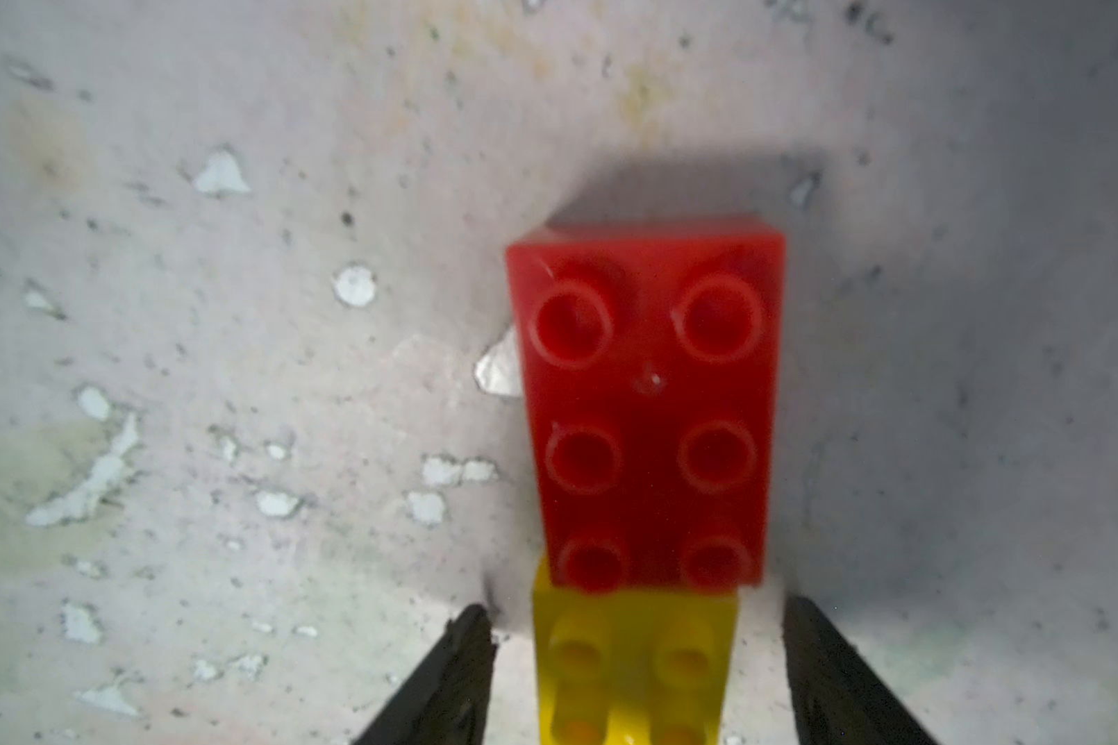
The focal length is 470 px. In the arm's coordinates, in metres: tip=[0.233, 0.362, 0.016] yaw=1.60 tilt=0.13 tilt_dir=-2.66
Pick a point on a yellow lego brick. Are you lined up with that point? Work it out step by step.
Yellow lego brick: pixel (631, 649)
Spot straight below the gripper: (628, 618)
Gap right in the picture ≈ 0.001 m
Gap up in the picture ≈ 0.014 m, ignoring height (the point only appears below the landing spot because of the viewpoint)
Picture right, in the arm's axes = (cos(yaw), sin(yaw)) = (cos(1.60), sin(1.60)) = (-0.029, 1.000)
Picture up, in the arm's axes = (-sin(yaw), cos(yaw)) = (-1.000, -0.029)
Move = gap right * picture right + gap up * picture up = 0.001 * (-0.029, 1.000) + 0.014 * (-1.000, -0.029) = (-0.014, 0.001) m
Target = tip + move = (0.233, 0.362) + (-0.014, 0.001) = (0.219, 0.363) m
Length of the move = sqrt((-0.014)^2 + 0.001^2) = 0.014 m
Lined up (within 0.02 m)? 0.014 < 0.02, so yes
